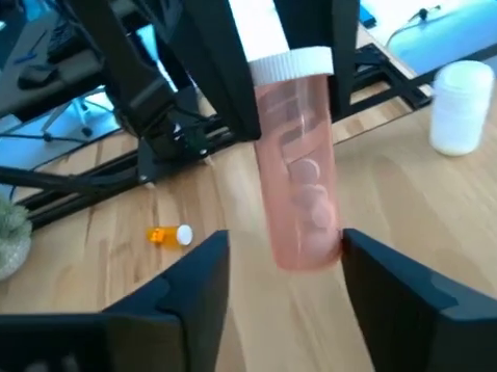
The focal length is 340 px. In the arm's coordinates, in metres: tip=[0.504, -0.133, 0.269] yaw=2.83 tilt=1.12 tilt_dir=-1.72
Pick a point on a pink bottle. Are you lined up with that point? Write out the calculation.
Pink bottle: pixel (289, 74)
Spot straight below the gripper: (343, 350)
Offset right in the picture ≈ 0.013 m (measured in the arm's xy plane; from this camera angle, the point appears left of the landing spot)
Offset up in the picture ≈ 0.025 m
Picture right, in the arm's axes = (cos(yaw), sin(yaw)) = (cos(2.83), sin(2.83)) = (-0.952, 0.307)
Picture up, in the arm's axes = (-sin(yaw), cos(yaw)) = (-0.307, -0.952)
Move = offset right × picture right + offset up × picture up = 0.013 × (-0.952, 0.307) + 0.025 × (-0.307, -0.952) = (-0.020, -0.020) m
Goal = tip + move = (0.504, -0.133) + (-0.020, -0.020) = (0.484, -0.153) m
Distance to move = √((-0.020)² + (-0.020)²) = 0.028 m
Lined up (within 0.02 m)? 0.028 ≥ 0.02, so no
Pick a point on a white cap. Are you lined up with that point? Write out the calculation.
White cap: pixel (306, 61)
Spot straight below the gripper: (343, 350)
Offset right in the picture ≈ 0.017 m (measured in the arm's xy plane; from this camera angle, the point appears left of the landing spot)
Offset up in the picture ≈ 0.028 m
Picture right, in the arm's axes = (cos(yaw), sin(yaw)) = (cos(2.83), sin(2.83)) = (-0.952, 0.307)
Picture up, in the arm's axes = (-sin(yaw), cos(yaw)) = (-0.307, -0.952)
Move = offset right × picture right + offset up × picture up = 0.017 × (-0.952, 0.307) + 0.028 × (-0.307, -0.952) = (-0.025, -0.021) m
Goal = tip + move = (0.504, -0.133) + (-0.025, -0.021) = (0.479, -0.154) m
Distance to move = √((-0.025)² + (-0.021)²) = 0.033 m
Lined up (within 0.02 m)? 0.033 ≥ 0.02, so no
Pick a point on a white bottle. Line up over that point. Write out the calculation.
White bottle: pixel (465, 79)
Spot straight below the gripper: (343, 350)
Offset right in the picture ≈ 0.107 m
Offset up in the picture ≈ 0.130 m
Picture right, in the arm's axes = (cos(yaw), sin(yaw)) = (cos(2.83), sin(2.83)) = (-0.952, 0.307)
Picture up, in the arm's axes = (-sin(yaw), cos(yaw)) = (-0.307, -0.952)
Move = offset right × picture right + offset up × picture up = 0.107 × (-0.952, 0.307) + 0.130 × (-0.307, -0.952) = (-0.142, -0.091) m
Goal = tip + move = (0.504, -0.133) + (-0.142, -0.091) = (0.362, -0.224) m
Distance to move = √((-0.142)² + (-0.091)²) = 0.169 m
Lined up before the move (within 0.02 m)? 0.169 ≥ 0.02, so no
